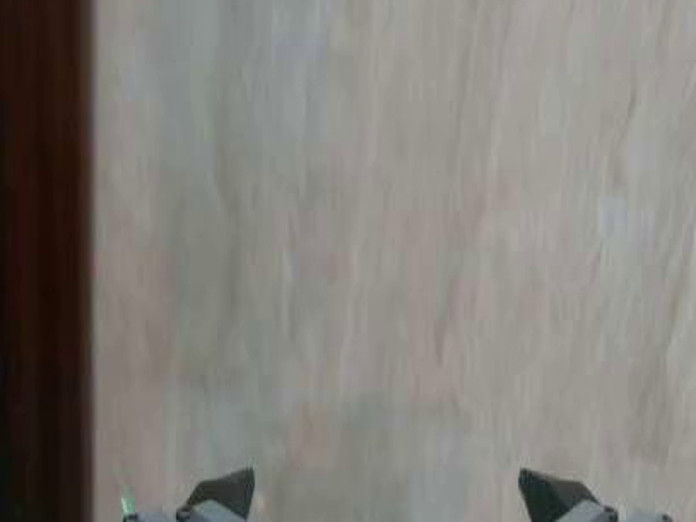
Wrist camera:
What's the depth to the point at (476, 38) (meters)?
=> about 0.331 meters
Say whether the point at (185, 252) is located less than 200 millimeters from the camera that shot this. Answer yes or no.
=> no
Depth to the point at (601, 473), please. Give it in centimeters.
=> about 39.3 centimeters
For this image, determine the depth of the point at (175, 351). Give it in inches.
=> about 14.5 inches
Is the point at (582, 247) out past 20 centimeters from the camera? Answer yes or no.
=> yes
